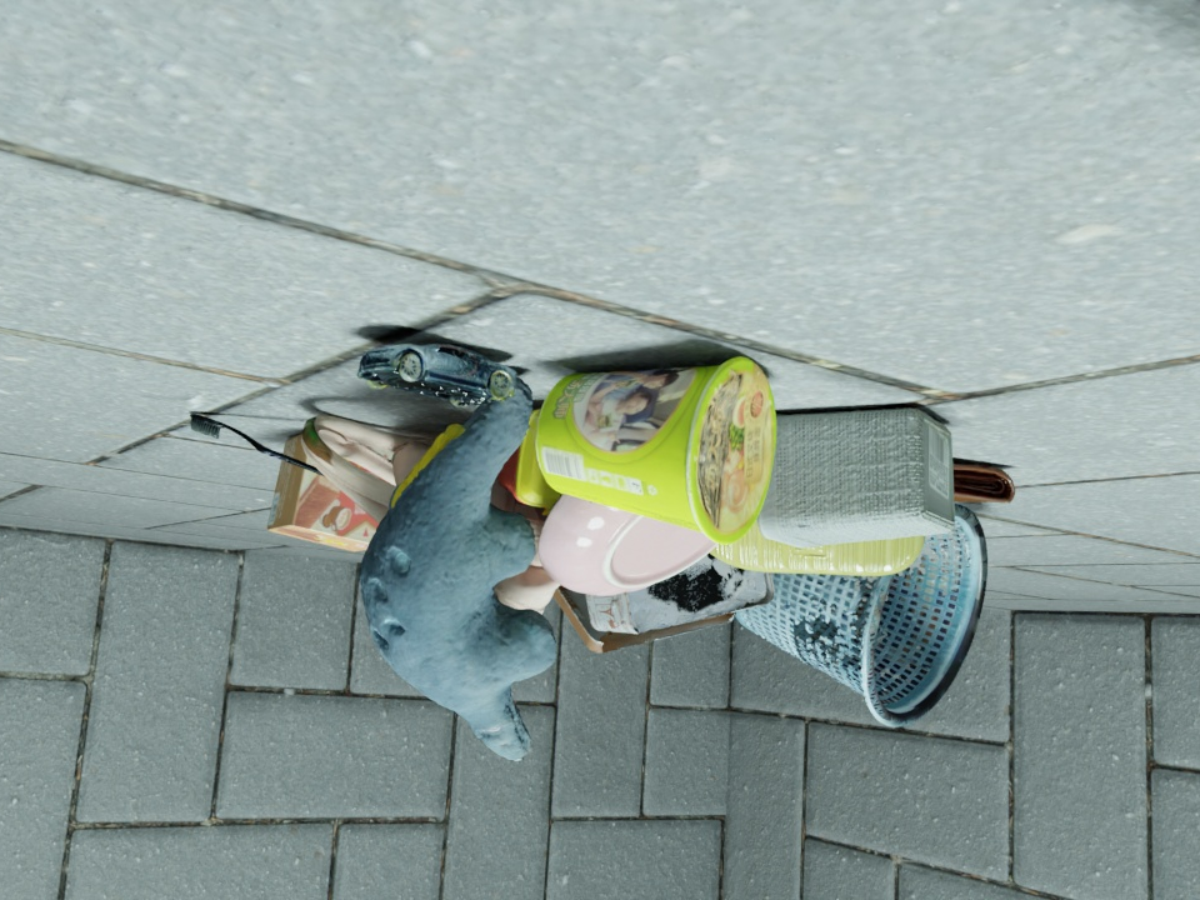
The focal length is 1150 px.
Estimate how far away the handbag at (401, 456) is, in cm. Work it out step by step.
Endpoints: (312, 421), (559, 586)
Physical size ≈ 24.6 cm
Size in the image = sqrt((559 - 312)^2 + (586 - 421)^2) = 297 px
Distance = focal length * physical size / size in the image = 1150 * 24.6 / 297 = 95.3 cm
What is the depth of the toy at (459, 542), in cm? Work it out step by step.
Endpoints: (488, 385), (524, 756)
Physical size ≈ 27.3 cm
Size in the image = sqrt((524 - 488)^2 + (756 - 385)^2) = 373 px
Distance = focal length * physical size / size in the image = 1150 * 27.3 / 373 = 84.2 cm
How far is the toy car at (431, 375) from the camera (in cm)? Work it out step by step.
Endpoints: (366, 352), (516, 391)
Physical size ≈ 9.6 cm
Size in the image = sqrt((516 - 366)^2 + (391 - 352)^2) = 155 px
Distance = focal length * physical size / size in the image = 1150 * 9.6 / 155 = 71.2 cm
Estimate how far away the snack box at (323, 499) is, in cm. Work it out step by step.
Endpoints: (311, 426), (282, 535)
Physical size ≈ 10.7 cm
Size in the image = sqrt((311 - 282)^2 + (535 - 426)^2) = 113 px
Distance = focal length * physical size / size in the image = 1150 * 10.7 / 113 = 108.9 cm
